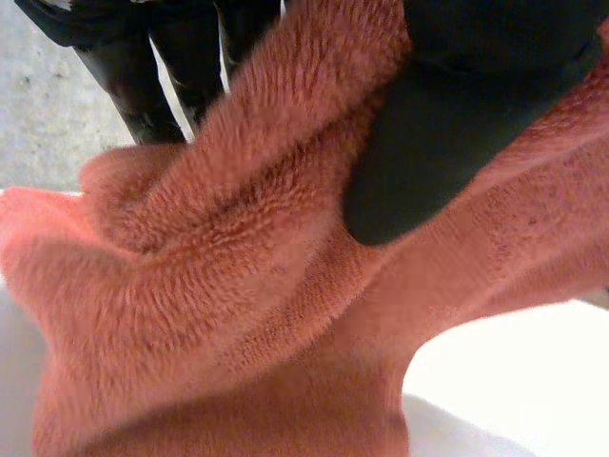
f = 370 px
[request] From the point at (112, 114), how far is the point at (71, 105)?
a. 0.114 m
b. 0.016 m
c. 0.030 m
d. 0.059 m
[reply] d
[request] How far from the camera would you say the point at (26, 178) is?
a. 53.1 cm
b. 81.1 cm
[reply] a
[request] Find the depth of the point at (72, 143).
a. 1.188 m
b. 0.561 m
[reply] b
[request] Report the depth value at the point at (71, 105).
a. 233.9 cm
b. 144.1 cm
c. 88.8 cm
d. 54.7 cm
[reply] d
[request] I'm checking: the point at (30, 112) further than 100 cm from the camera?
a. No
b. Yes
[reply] a
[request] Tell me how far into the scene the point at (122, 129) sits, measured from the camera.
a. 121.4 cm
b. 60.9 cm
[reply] b
